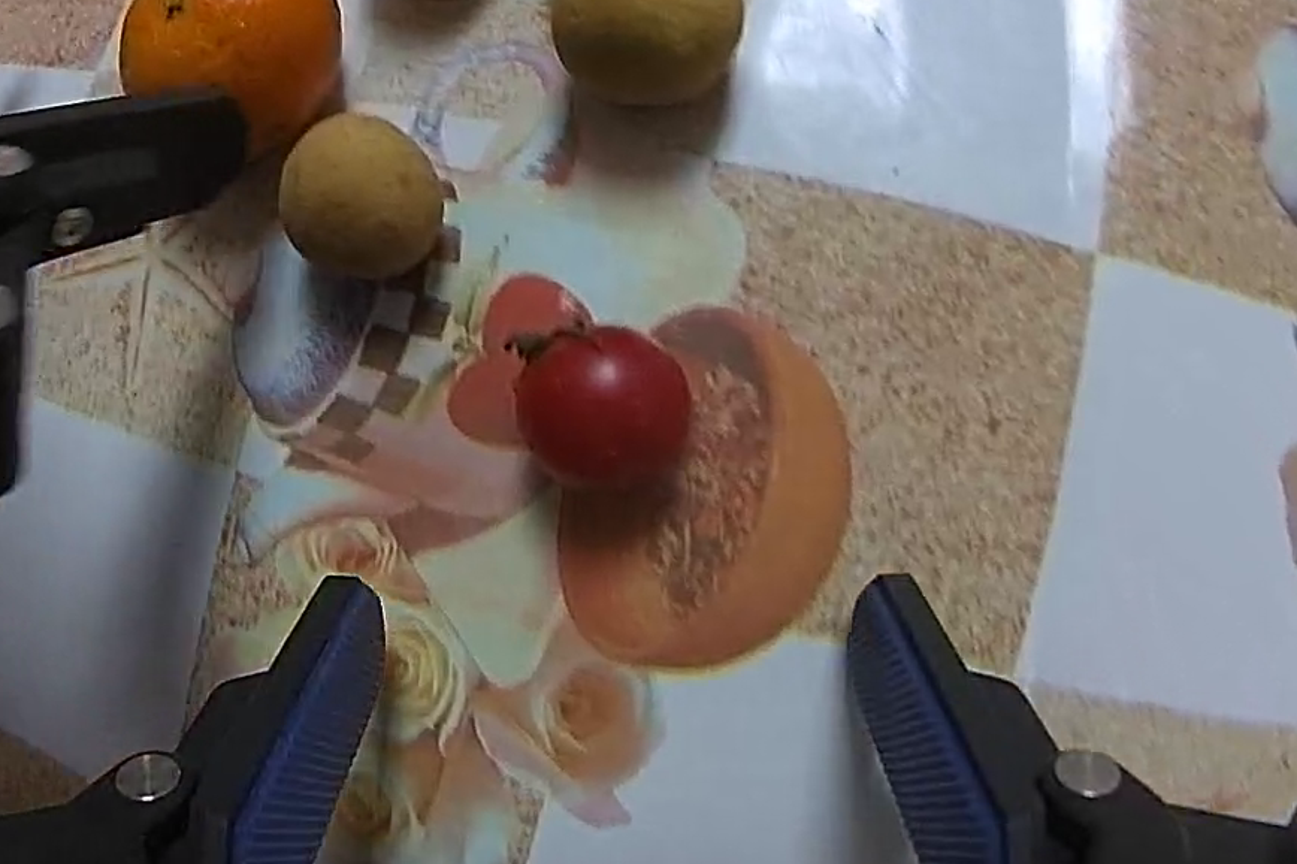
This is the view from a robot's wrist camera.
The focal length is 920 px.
1. Tell me if the red cherry tomato at (x=607, y=402) would slide into a 4.6 centimeters opening without touching the sides.
Yes
2. what is distance between the tangerine at (x=242, y=12) and the red cherry tomato at (x=607, y=402)
Give it in cm. A rough figure will do.
8 centimeters
